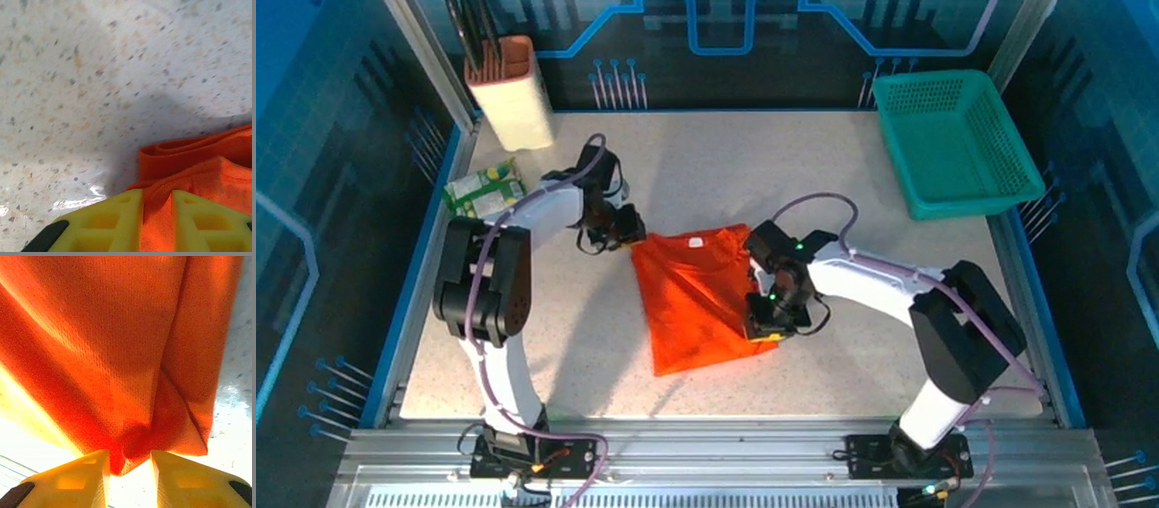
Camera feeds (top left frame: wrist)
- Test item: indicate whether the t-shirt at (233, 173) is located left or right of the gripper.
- right
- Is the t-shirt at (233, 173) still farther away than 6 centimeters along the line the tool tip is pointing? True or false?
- false
